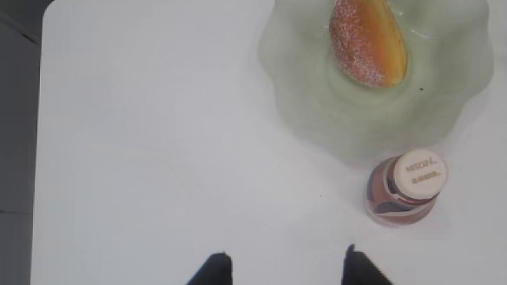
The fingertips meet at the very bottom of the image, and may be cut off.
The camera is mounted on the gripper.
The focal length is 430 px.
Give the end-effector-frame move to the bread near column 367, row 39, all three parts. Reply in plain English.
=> You'd move 7.9cm to the right, 4.4cm up and 31.6cm forward.
